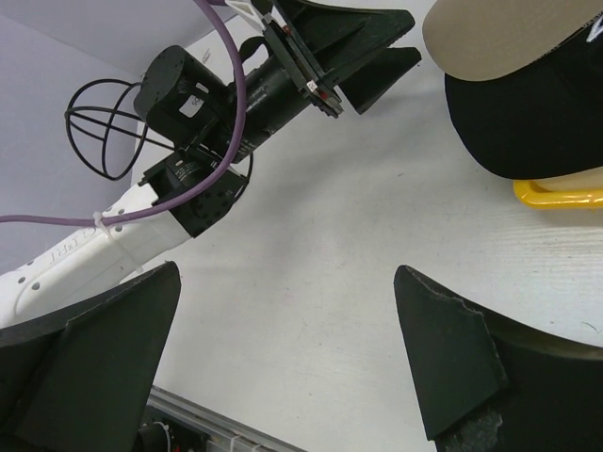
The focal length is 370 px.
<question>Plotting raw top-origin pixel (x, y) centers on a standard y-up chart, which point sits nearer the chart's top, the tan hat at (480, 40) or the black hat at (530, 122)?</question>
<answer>the black hat</answer>
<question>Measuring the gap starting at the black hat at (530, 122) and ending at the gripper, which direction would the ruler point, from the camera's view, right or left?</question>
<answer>left</answer>
